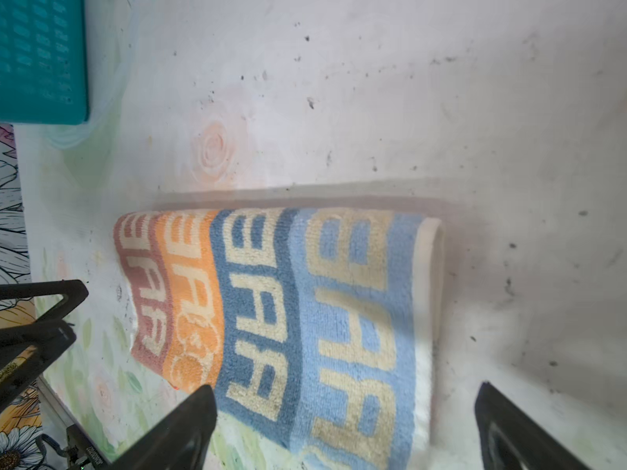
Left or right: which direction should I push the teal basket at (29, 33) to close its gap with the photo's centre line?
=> right
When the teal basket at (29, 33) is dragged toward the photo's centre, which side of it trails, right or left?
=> left
